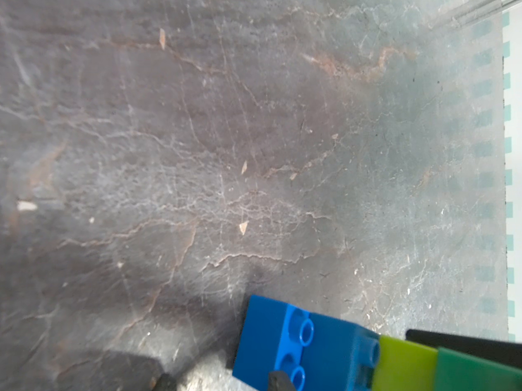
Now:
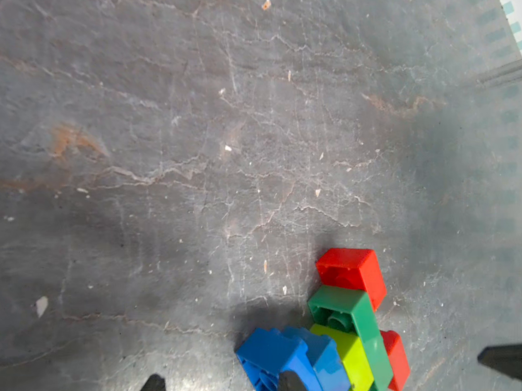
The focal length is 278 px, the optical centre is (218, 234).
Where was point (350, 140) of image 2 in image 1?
[291, 130]
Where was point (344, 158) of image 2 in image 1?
[284, 161]
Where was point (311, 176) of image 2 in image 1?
[229, 205]
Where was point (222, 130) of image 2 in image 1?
[4, 173]
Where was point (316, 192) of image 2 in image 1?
[241, 228]
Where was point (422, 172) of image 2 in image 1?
[396, 151]
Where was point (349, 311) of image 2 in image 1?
moved
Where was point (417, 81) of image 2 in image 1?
[381, 26]
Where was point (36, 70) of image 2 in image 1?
out of view
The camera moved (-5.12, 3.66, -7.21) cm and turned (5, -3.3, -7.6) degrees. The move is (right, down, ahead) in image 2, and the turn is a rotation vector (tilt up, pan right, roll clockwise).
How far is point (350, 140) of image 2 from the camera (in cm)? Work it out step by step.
Match in image 1: (291, 130)
Lens distortion: small, but non-square pixels can throw off triangulation
Estimated depth: about 21.4 cm
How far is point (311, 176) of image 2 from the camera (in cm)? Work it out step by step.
Match in image 1: (229, 205)
Lens distortion: small
With the camera's turn undone = (229, 205) rotated by (-5, 3.3, 7.6) degrees = (247, 232)
Shift in x = 247 - 311 = -64 px
Pixels from centre = 247 - 218 = 29 px
Depth = (focal length * move right - pixels from centre * move ahead) / shift = (278 * (-5.12) - 29 * (-7.21)) / (-64) = (-1423.36 - (-209.09)) / (-64) = -1214.27 / (-64) = 19.0 cm
